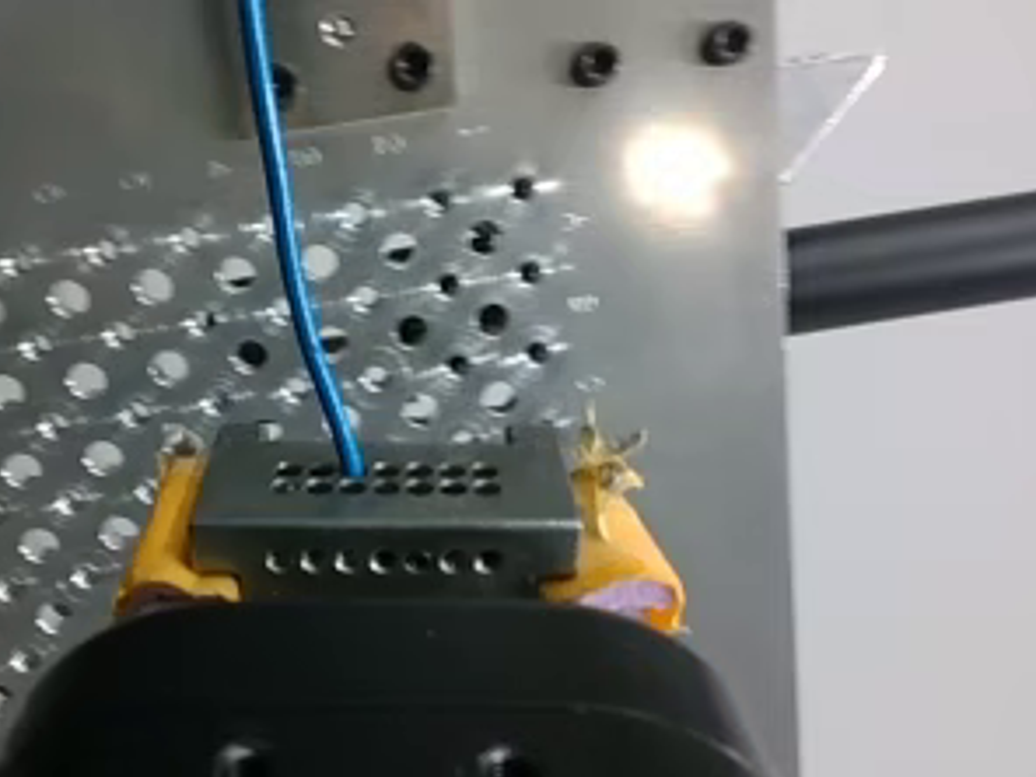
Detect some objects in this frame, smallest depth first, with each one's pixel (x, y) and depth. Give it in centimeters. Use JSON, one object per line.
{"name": "black bolt", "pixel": [285, 82], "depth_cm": 26.0}
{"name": "black bolt", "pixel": [411, 68], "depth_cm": 26.0}
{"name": "black bolt", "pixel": [722, 43], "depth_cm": 26.3}
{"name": "black bolt", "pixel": [596, 64], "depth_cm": 26.3}

